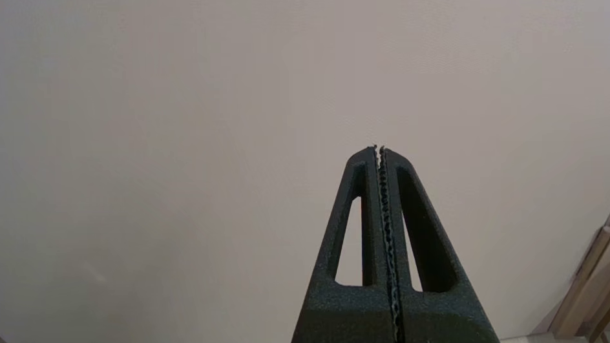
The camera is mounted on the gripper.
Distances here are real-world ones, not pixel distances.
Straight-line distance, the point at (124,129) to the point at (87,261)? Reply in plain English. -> It comes to 22.7 centimetres.
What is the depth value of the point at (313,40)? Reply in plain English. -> It's about 34.4 centimetres away.
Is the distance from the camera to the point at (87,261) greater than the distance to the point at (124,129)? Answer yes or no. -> Yes
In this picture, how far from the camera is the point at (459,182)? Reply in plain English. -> The depth is 46.1 centimetres.
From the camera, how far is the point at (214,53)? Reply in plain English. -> The point at (214,53) sits about 35.1 centimetres away.
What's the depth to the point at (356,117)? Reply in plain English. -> About 39.6 centimetres from the camera.
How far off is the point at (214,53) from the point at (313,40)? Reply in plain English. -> Around 8.2 centimetres, point to point.
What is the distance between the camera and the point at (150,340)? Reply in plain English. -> Close to 67.3 centimetres.
